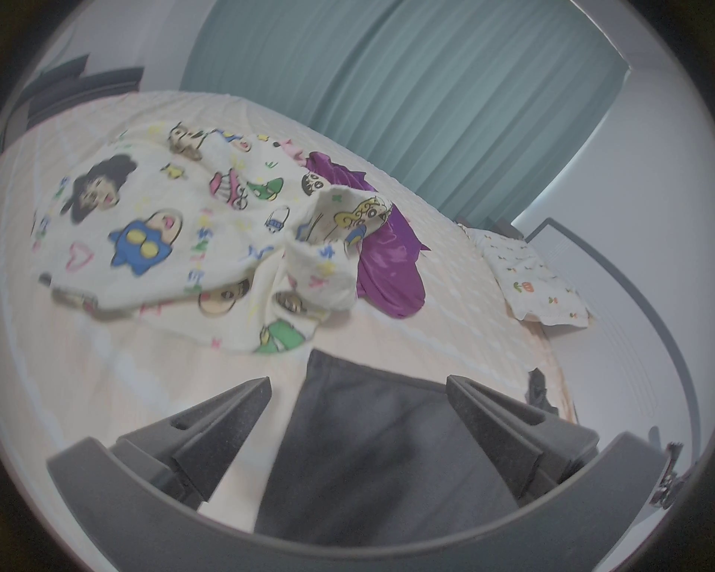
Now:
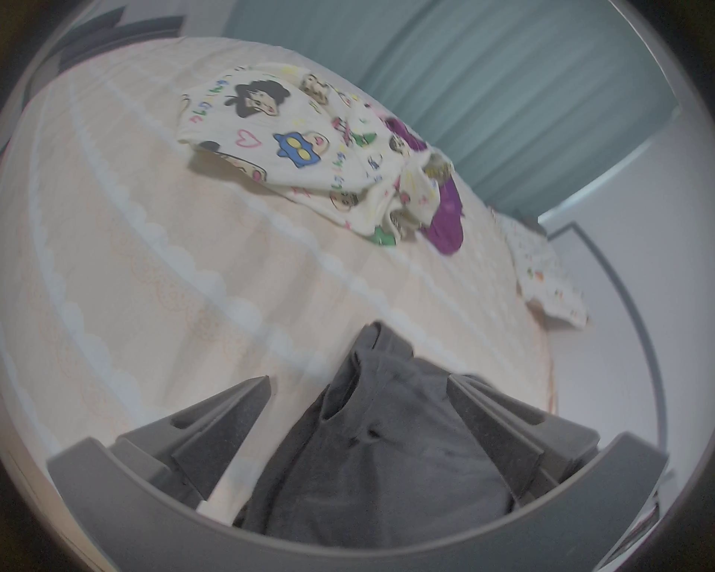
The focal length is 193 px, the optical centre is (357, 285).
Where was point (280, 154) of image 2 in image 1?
[114, 263]
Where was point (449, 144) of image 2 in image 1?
[411, 165]
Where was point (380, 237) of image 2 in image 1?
[280, 339]
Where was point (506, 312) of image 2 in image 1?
[500, 353]
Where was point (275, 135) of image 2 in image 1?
[111, 235]
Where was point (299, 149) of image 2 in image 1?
[144, 243]
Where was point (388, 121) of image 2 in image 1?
[310, 156]
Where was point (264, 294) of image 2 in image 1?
hidden
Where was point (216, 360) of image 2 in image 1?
out of view
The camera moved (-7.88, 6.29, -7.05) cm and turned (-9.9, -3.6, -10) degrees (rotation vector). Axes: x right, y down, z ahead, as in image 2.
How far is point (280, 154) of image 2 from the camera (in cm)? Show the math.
In image 1: (114, 263)
Lens distortion: too large to triangulate
Estimated depth ≈ 14.5 cm
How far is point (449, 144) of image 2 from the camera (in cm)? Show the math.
In image 1: (411, 165)
Lens distortion: too large to triangulate
Estimated depth ≈ 107.9 cm
